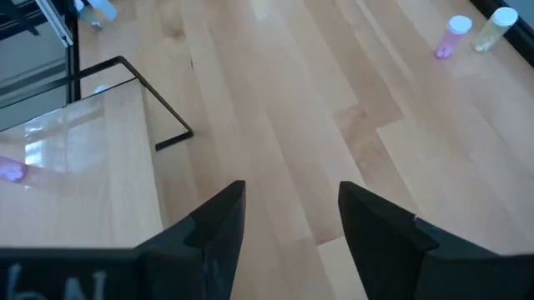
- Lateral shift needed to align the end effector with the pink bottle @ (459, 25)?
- Right 0.255 meters
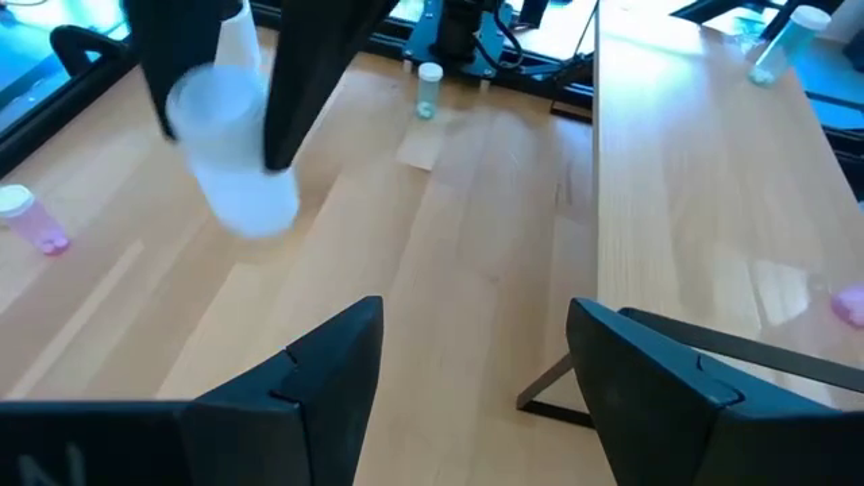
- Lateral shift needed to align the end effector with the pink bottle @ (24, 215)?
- Left 0.330 meters
